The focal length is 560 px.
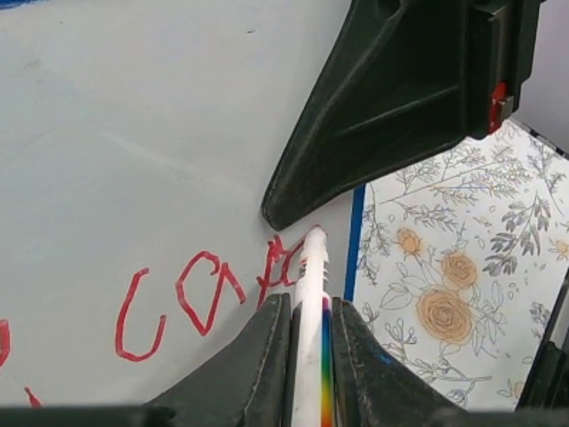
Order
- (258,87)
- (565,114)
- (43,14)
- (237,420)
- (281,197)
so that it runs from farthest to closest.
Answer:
(565,114), (281,197), (258,87), (43,14), (237,420)

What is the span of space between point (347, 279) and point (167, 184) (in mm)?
110

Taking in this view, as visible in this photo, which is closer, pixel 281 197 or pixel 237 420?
pixel 237 420

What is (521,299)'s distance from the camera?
0.374 meters

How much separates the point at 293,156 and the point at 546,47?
41.8 cm

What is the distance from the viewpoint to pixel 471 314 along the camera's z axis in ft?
1.159

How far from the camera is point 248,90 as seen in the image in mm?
167

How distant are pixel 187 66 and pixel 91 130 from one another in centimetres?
3.0

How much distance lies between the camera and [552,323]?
370mm

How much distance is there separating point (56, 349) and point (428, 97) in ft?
0.470

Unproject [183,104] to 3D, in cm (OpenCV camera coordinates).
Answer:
(-2.7, -2.9, 15.6)

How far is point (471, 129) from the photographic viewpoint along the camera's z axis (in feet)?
0.670

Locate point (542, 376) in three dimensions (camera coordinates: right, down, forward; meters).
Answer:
(0.164, 0.103, 0.340)

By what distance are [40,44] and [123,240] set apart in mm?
59

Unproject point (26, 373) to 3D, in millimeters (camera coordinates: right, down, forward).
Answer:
(-75, 47, 164)

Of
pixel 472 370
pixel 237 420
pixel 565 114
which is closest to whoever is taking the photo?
pixel 237 420

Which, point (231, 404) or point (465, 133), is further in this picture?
point (465, 133)

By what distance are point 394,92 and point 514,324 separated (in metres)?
0.235

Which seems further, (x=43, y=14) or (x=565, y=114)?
(x=565, y=114)

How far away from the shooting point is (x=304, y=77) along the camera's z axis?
177 millimetres

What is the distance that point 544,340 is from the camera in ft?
1.181

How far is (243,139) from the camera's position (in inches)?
6.88

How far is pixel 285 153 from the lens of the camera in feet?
0.611
